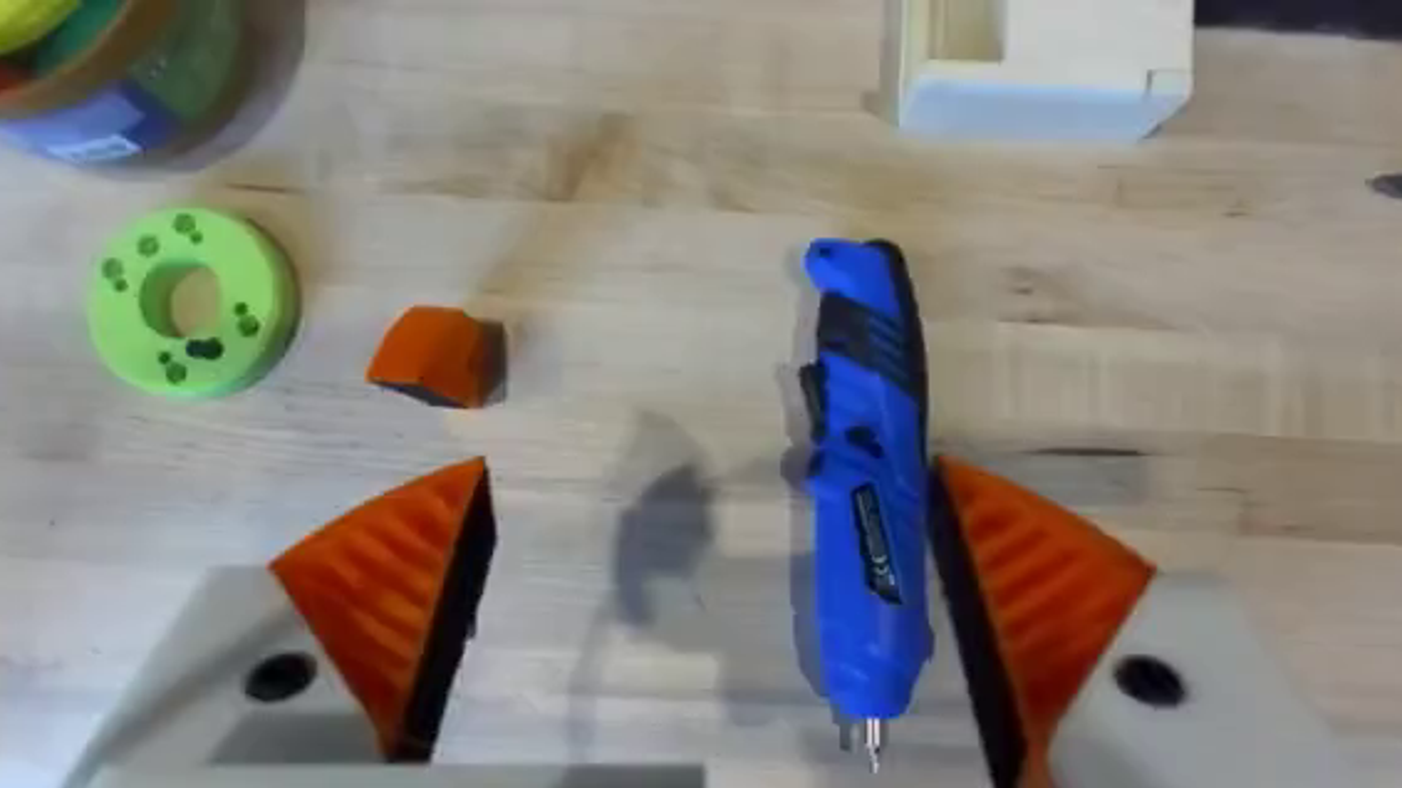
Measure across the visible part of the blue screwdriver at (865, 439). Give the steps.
Actual size ≈ 22.0 cm
Endpoints: (854, 244), (884, 743)
Size in pixels = √((884 - 854)² + (743 - 244)²) = 500 px
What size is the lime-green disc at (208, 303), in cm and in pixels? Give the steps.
Actual size ≈ 9.1 cm
Endpoints: (90, 303), (298, 303)
Size in pixels = 298 - 90 = 208 px
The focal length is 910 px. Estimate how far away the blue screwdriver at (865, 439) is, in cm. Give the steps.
Distance from the camera = focal length · actual size / size in pixels = 910 · 22.0 / 500 = 40.0 cm
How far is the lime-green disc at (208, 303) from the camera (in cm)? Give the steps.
Distance from the camera = focal length · actual size / size in pixels = 910 · 9.1 / 208 = 39.8 cm
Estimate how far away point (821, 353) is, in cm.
39.2
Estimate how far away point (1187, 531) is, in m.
0.409
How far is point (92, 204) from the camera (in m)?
0.435
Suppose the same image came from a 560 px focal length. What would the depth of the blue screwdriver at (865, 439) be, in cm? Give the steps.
Distance from the camera = focal length · actual size / size in pixels = 560 · 22.0 / 500 = 24.6 cm
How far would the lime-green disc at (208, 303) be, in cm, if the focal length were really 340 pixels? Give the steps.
Distance from the camera = focal length · actual size / size in pixels = 340 · 9.1 / 208 = 14.9 cm
